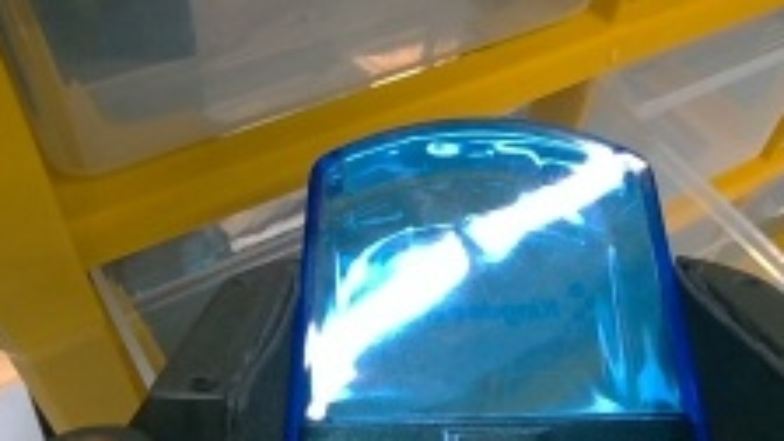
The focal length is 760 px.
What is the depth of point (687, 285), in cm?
9.4
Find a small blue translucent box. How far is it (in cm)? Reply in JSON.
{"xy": [495, 421], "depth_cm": 8.6}
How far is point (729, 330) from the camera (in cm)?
8.4
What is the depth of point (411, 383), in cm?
8.8
